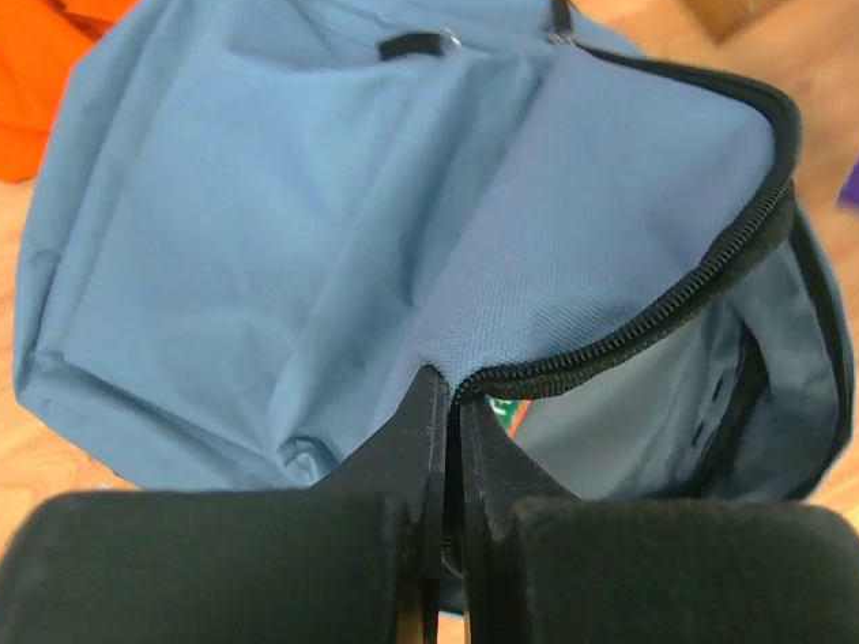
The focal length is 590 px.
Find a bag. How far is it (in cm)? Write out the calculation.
Position in the image: (376, 184)
Edge pixels: (25, 233), (819, 249)
Span in pixels = sqrt((819 - 25)^2 + (249 - 233)^2) = 794 px
Real span: about 40.3 cm
Depth = focal length * real span / span in pixels = 590 * 40.3 / 794 = 29.9 cm
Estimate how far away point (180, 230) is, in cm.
29.9
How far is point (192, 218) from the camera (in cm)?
29.8
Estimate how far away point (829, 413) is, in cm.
27.8
